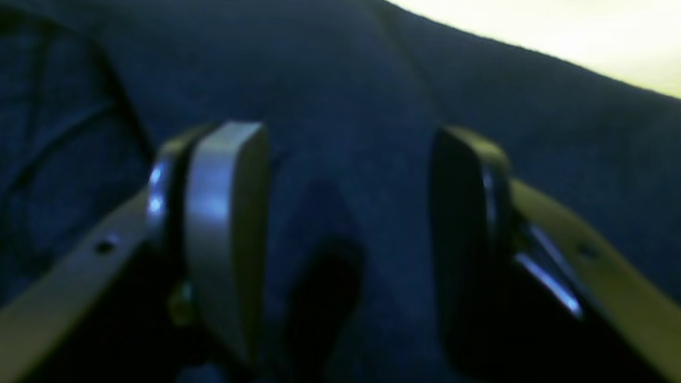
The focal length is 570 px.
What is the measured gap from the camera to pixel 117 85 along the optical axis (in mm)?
151

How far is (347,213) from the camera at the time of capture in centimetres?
12.7

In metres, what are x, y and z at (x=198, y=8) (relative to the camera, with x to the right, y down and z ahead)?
(-0.037, -0.047, 0.147)

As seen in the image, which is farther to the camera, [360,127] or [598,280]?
[360,127]

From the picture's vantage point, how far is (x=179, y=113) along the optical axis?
143 mm

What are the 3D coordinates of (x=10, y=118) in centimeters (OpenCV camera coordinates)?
(-8.8, -2.0, 15.1)

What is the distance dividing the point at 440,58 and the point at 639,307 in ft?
0.263

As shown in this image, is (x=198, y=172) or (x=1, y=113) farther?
(x=1, y=113)

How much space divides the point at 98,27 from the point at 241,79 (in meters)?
0.047

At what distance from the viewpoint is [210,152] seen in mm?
89

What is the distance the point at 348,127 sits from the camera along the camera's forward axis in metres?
0.130

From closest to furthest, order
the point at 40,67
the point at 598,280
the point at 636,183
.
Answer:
the point at 598,280 < the point at 636,183 < the point at 40,67

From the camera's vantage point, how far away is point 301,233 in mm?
129

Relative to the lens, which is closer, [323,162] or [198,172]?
[198,172]

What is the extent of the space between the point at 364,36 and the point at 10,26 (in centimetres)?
10.1

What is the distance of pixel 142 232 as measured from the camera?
3.35 inches

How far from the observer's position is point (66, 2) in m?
0.160

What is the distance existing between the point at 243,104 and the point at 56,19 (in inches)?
2.57

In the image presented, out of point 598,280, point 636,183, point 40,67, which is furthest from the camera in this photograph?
point 40,67

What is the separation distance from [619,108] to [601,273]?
0.189 ft

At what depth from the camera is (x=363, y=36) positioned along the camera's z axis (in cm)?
13.5

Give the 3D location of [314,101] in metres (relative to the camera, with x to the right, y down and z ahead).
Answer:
(-0.006, -0.021, 0.133)
